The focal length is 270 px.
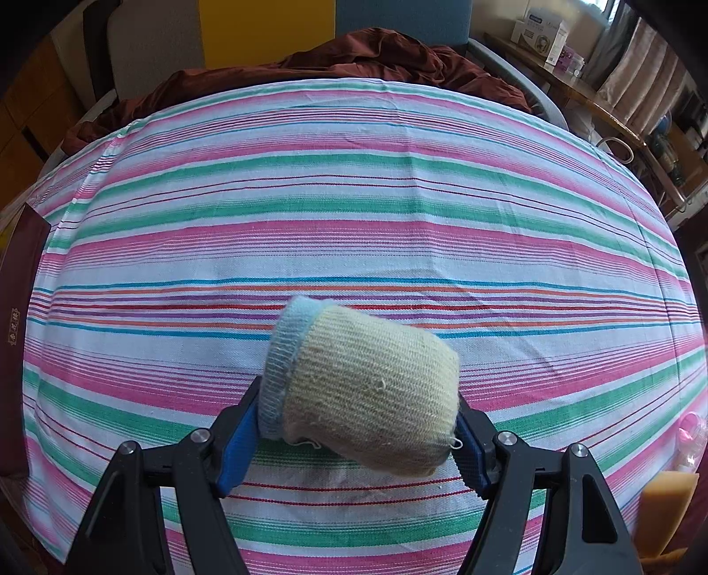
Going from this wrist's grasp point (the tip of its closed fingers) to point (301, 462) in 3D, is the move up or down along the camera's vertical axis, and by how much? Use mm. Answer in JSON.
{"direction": "down", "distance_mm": 33}

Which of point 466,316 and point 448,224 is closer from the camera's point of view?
point 466,316

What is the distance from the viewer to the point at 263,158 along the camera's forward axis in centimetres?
17.0

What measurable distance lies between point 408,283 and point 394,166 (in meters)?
0.091

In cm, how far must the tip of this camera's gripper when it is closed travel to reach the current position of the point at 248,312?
6.3

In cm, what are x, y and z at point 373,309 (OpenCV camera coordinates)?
(1.1, 0.1, 13.3)

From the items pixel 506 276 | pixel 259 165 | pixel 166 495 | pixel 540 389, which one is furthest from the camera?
pixel 259 165

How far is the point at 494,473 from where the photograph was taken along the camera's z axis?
6.1 cm

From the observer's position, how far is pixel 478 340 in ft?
0.423

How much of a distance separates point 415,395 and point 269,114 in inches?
9.90

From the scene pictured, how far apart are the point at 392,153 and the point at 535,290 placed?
0.137 m

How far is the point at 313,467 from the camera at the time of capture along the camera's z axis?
0.344 ft

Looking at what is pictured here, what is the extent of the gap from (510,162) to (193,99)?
1.190 ft

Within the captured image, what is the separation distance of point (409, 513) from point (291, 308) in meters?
0.107

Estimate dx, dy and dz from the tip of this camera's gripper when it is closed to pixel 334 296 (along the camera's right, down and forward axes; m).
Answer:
(-0.009, -0.042, 0.005)

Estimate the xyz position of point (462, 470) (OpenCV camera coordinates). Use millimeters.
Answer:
(38, 56, 76)

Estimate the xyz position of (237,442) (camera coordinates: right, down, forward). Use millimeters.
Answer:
(-36, 43, 73)

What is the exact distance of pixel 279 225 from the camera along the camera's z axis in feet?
0.486

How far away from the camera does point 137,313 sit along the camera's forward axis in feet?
0.412

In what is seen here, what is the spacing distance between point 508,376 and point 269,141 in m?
0.228

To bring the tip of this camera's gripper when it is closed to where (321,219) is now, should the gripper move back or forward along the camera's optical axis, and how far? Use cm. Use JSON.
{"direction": "forward", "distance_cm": 2.1}

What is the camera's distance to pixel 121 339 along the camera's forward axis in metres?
0.119

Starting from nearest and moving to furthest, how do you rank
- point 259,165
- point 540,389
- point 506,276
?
point 540,389
point 506,276
point 259,165

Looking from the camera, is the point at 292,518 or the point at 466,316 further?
the point at 466,316

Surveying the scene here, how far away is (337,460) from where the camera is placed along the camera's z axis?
0.106m

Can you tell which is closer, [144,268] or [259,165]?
[144,268]

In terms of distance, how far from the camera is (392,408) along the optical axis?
0.270 ft
